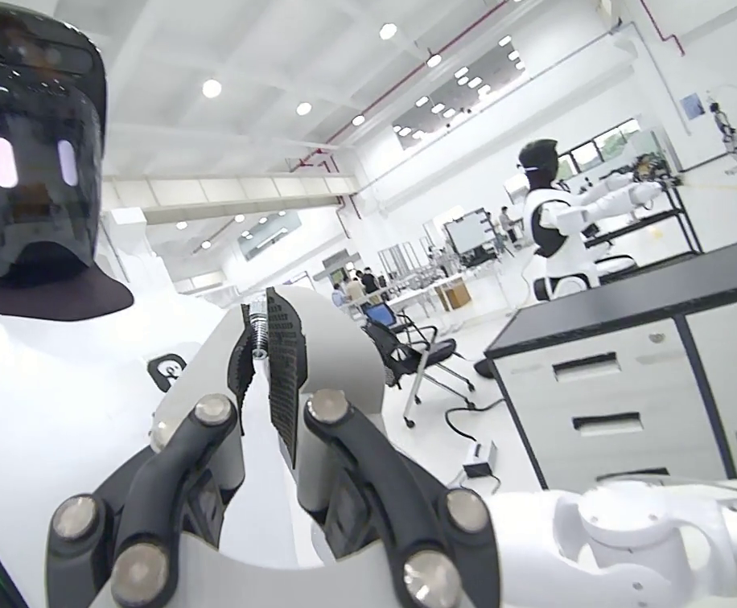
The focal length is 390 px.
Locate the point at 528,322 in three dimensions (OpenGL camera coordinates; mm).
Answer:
(374, -47, -1008)

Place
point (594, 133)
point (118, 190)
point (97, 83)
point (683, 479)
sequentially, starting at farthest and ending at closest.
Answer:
1. point (594, 133)
2. point (118, 190)
3. point (683, 479)
4. point (97, 83)

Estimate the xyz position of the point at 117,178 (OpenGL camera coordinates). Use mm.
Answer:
(-3105, 1557, -4292)

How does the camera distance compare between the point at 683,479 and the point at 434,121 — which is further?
the point at 434,121

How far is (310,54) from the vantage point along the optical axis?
14.560 ft

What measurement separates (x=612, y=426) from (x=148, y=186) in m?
5.296

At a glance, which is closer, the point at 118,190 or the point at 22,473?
the point at 22,473

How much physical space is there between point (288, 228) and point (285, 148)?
4.123 feet

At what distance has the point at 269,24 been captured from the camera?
375.9 cm

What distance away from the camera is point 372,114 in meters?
6.243

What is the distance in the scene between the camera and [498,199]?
6.002 metres

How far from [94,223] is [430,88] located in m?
6.511

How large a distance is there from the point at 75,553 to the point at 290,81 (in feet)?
17.615

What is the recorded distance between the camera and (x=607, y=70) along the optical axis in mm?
5105

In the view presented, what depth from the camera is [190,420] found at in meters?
0.078

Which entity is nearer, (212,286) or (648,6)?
(648,6)

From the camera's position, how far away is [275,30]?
3871 mm

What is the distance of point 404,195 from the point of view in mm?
6579

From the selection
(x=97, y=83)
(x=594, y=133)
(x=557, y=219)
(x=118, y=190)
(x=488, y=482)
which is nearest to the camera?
(x=97, y=83)

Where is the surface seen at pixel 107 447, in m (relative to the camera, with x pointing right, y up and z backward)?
(-0.160, -0.088, -0.208)

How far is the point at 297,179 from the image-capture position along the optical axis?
6.379 m

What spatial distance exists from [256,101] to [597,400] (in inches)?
200.45

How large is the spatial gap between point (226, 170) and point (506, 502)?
613.8 centimetres
